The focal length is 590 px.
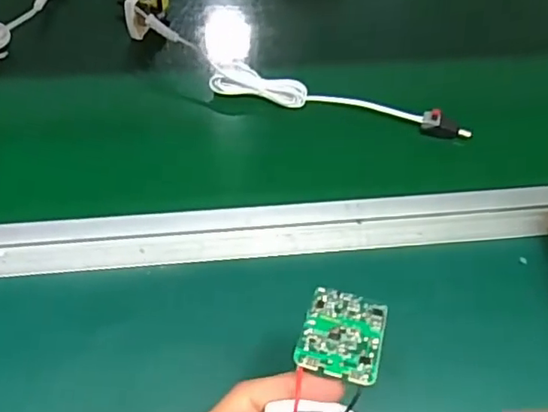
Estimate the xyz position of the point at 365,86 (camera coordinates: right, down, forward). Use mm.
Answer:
(108, -141, 711)

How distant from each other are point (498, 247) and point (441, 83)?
0.975 feet

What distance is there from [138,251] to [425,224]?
0.663 feet

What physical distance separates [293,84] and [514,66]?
0.916 ft

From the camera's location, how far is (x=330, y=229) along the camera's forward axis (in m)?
0.426

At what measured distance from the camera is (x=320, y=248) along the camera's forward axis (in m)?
0.418

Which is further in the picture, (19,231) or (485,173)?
(485,173)

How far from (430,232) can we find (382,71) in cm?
33.0

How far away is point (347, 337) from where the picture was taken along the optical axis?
10.50 inches

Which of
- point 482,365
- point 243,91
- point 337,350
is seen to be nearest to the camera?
point 337,350

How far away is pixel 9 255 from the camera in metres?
0.395

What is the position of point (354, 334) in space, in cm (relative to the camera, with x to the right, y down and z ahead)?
(3.6, 5.7, 26.9)

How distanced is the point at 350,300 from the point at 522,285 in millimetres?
183

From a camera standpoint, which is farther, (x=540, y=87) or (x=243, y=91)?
(x=540, y=87)

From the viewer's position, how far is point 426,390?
0.380 metres

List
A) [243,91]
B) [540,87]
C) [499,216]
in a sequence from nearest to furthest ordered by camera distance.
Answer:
[499,216]
[243,91]
[540,87]

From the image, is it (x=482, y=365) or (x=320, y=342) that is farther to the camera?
(x=482, y=365)

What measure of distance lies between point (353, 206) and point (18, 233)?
24.0 centimetres

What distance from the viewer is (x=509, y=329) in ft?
1.304

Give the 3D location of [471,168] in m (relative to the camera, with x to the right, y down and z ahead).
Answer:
(0.211, -0.041, 0.651)

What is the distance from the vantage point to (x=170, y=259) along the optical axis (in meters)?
0.396

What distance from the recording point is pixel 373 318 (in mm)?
279

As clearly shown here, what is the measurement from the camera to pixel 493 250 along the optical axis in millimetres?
426
